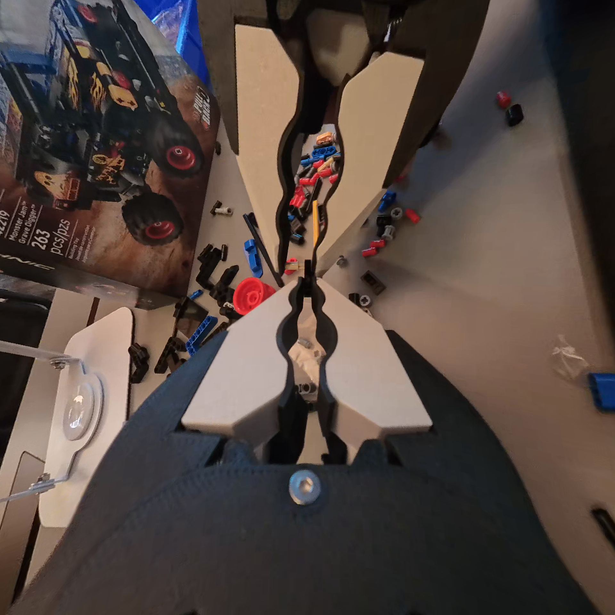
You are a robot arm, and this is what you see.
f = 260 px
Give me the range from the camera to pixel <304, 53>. 10.1cm
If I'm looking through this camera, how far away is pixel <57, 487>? 29.4cm
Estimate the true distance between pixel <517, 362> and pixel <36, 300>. 158.9cm
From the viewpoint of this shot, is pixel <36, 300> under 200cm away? yep
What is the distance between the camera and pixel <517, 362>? 12.8cm
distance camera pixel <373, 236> 18.3cm
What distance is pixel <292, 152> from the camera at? 13.2cm
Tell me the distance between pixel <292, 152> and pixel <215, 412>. 12.6cm
